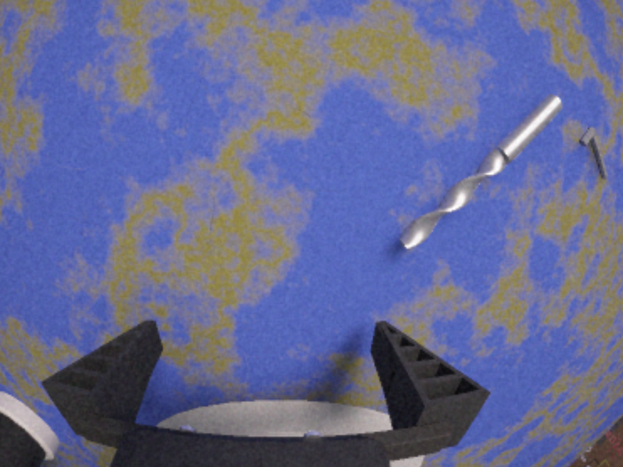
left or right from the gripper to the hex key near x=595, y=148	Right
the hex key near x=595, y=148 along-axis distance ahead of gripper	7 millimetres
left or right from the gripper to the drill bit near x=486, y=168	Right
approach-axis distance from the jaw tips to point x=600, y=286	8 millimetres
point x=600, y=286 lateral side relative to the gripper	Right
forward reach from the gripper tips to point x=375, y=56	11 millimetres
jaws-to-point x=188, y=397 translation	Left 47 millimetres, down 57 millimetres and forward 10 millimetres
